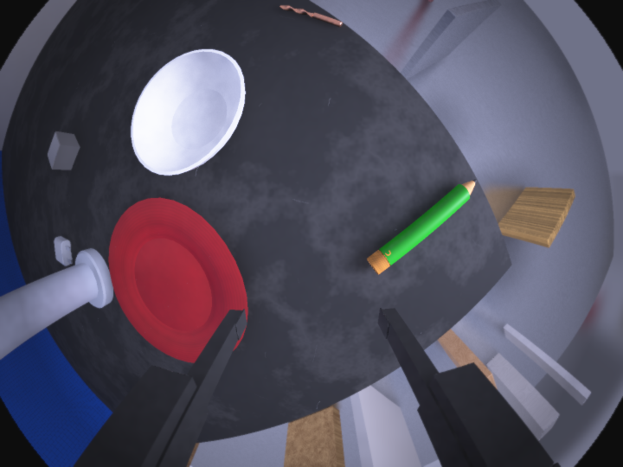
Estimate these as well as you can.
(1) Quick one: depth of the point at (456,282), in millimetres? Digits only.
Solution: 207
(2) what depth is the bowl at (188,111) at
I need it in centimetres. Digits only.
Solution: 17.6
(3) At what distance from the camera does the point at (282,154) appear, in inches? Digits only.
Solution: 7.4
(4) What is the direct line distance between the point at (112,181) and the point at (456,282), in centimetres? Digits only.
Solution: 43.6
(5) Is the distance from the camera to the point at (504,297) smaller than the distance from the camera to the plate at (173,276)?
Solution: no
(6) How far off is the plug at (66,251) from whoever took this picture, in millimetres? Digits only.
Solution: 196
